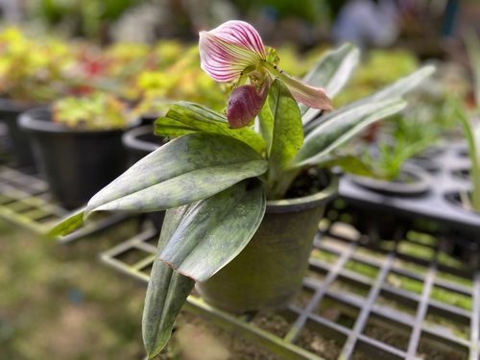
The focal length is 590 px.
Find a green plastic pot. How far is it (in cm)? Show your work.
Pixel: (271, 257)
Edges: (225, 309), (337, 180)
Span in pixels = √((337 - 225)² + (309 - 180)²) = 171 px
Real span ≈ 13.5 cm
Depth = focal length · real span / span in pixels = 590 · 13.5 / 171 = 46.6 cm
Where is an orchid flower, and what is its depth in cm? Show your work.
Pixel: (249, 71)
Edges: (199, 34), (328, 109)
Span in pixels = √((328 - 199)² + (109 - 34)²) = 149 px
Real span ≈ 9.9 cm
Depth = focal length · real span / span in pixels = 590 · 9.9 / 149 = 39.2 cm
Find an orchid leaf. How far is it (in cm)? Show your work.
Pixel: (180, 175)
Edges: (87, 205), (258, 154)
Span in pixels = √((258 - 87)² + (205 - 154)²) = 178 px
Real span ≈ 12.2 cm
Depth = focal length · real span / span in pixels = 590 · 12.2 / 178 = 40.4 cm
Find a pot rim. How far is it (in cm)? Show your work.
Pixel: (58, 128)
Edges: (17, 120), (136, 125)
Span in pixels = √((136 - 17)² + (125 - 120)²) = 119 px
Real span ≈ 13.2 cm
Depth = focal length · real span / span in pixels = 590 · 13.2 / 119 = 65.4 cm
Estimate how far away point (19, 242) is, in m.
0.833
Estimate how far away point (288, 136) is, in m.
0.432
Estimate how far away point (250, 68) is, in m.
0.397
